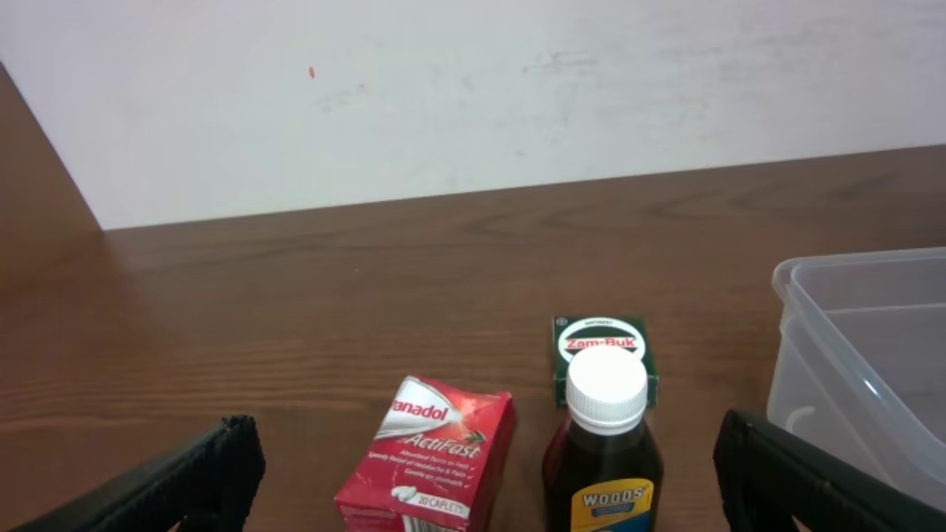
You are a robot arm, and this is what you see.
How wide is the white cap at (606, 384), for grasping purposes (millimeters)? 29 millimeters.
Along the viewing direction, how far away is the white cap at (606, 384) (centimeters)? 17.8 centimeters.
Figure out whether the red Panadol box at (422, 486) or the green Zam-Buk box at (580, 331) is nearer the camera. The red Panadol box.
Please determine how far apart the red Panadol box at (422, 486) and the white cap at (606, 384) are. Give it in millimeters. 114 millimeters.
